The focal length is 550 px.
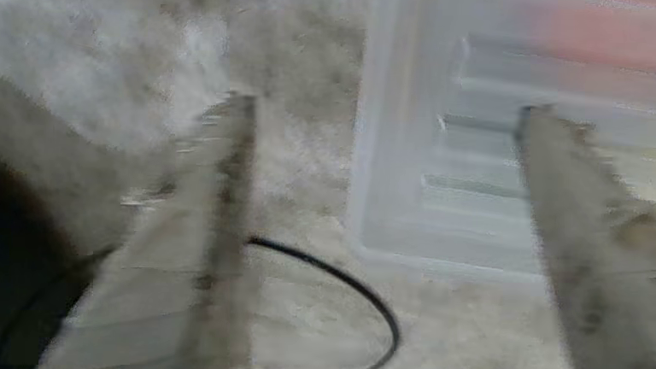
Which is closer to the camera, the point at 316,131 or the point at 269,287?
the point at 316,131

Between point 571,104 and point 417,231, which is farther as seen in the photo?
point 417,231

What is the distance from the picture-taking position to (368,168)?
1.133 ft

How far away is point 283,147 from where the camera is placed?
34.5 cm

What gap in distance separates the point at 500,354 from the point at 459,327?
2.20 inches

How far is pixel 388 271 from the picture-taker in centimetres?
43.6

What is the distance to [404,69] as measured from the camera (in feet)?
0.920

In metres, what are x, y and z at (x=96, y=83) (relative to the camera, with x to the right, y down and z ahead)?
(-0.140, -0.062, 0.333)

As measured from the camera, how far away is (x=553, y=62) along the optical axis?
0.260 metres

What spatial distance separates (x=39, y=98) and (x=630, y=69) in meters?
0.346

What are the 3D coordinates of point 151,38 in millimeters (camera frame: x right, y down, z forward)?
(-96, -79, 296)

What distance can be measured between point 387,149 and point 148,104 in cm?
15.0

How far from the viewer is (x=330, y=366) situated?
61.3 centimetres

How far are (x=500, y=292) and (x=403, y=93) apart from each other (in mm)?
215

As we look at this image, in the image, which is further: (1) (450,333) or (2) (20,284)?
(1) (450,333)

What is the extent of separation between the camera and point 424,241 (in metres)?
0.395

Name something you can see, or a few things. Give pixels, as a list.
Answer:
- black cable (355,282)
- clear box (430,59)

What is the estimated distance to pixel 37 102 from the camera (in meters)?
0.361
